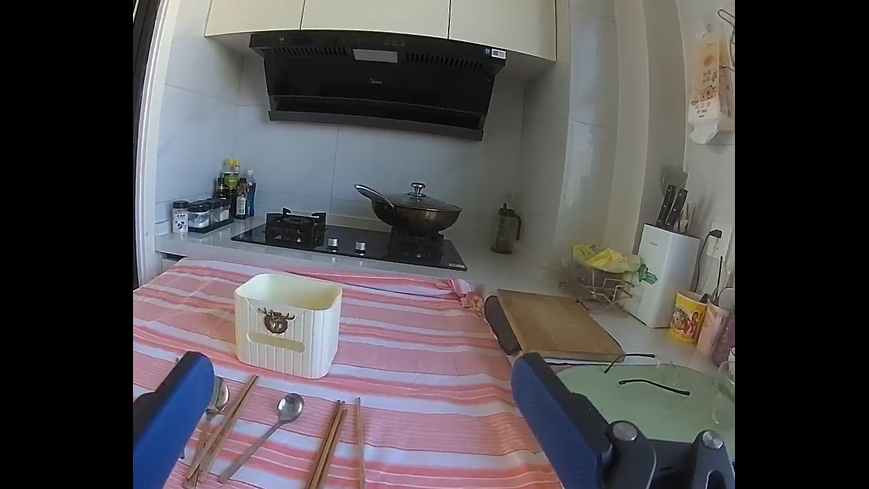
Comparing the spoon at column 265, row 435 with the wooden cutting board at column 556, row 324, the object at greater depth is the wooden cutting board.
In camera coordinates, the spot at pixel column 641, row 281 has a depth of 0.853 m.
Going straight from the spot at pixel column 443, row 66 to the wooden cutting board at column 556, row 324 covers 0.938 m.
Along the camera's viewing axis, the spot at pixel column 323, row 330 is 0.508 m out.
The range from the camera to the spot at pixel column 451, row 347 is 0.704 m.
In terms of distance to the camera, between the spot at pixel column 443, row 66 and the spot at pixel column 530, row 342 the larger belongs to the spot at pixel column 443, row 66.
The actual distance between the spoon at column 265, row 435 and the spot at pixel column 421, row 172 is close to 1.252 m.
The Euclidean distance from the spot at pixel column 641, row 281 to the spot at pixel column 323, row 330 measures 0.800 m.
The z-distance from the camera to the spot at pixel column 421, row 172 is 1.490 m.
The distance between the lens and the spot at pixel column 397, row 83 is 1.246 m.
